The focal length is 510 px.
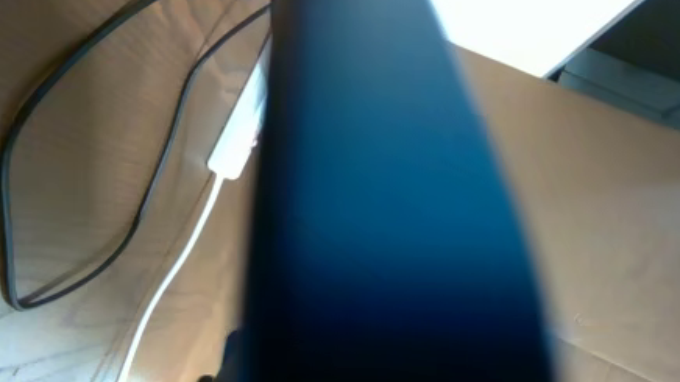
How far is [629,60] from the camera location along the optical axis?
891 millimetres

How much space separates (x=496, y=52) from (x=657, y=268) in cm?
45.8

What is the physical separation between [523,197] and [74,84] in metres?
0.81

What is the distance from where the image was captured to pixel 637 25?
2.594 feet

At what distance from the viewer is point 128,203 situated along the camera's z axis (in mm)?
376

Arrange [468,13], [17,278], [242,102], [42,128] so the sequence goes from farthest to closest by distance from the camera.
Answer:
[468,13] → [242,102] → [17,278] → [42,128]

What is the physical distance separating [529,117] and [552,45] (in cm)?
12.5

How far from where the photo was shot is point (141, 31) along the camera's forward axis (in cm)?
28.2

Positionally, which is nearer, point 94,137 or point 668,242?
point 94,137

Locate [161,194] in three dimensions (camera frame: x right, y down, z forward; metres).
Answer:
(-0.156, 0.003, 0.429)

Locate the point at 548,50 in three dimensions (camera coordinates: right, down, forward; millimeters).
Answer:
(343, -233, 880)

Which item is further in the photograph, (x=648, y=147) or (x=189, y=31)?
(x=648, y=147)

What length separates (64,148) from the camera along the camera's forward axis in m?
0.26

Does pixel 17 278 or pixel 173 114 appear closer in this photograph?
pixel 17 278

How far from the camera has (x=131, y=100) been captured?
30.9cm

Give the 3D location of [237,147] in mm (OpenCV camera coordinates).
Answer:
(-105, -44, 509)

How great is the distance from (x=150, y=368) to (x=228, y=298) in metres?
0.28

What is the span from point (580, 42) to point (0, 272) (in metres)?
0.84

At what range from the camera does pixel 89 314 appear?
0.40 metres

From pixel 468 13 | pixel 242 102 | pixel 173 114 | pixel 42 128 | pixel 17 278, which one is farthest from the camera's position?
pixel 468 13

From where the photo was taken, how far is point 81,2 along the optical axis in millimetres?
223

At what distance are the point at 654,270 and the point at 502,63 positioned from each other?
1.419 feet

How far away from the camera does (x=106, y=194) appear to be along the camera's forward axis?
1.089ft
